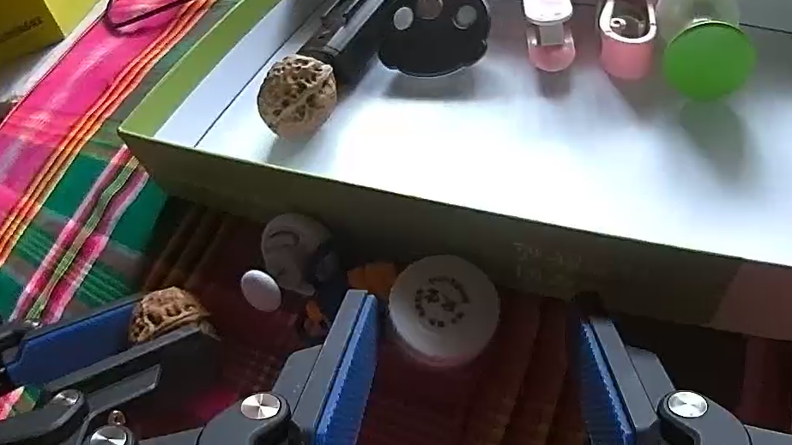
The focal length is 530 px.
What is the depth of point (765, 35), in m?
0.19
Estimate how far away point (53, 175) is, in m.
0.22
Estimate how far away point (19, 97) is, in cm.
30.1
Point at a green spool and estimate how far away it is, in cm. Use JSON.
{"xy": [708, 44], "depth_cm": 15.8}
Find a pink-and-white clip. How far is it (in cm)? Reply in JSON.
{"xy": [549, 27], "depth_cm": 19.0}
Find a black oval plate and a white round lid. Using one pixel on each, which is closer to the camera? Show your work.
Black oval plate: at (435, 28), depth ≈ 20.2 cm
White round lid: at (444, 305), depth ≈ 12.0 cm
Comparison: 12.0 < 20.2
Closer to the camera: white round lid
